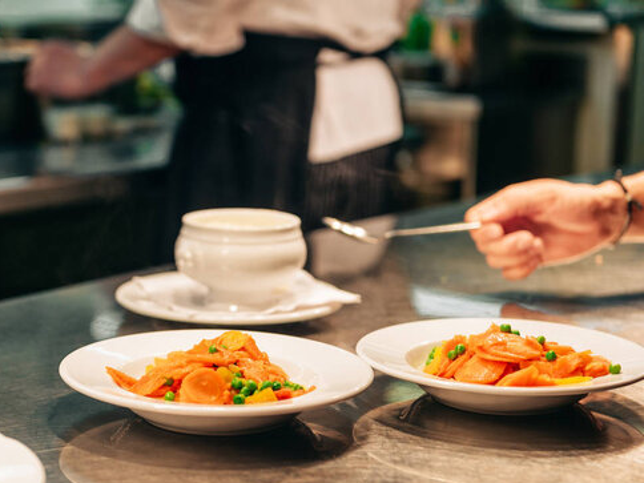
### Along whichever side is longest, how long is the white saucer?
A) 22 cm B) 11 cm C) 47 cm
A) 22 cm

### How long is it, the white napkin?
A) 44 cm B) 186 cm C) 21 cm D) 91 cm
C) 21 cm

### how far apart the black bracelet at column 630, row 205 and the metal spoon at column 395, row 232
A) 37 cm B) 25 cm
B) 25 cm

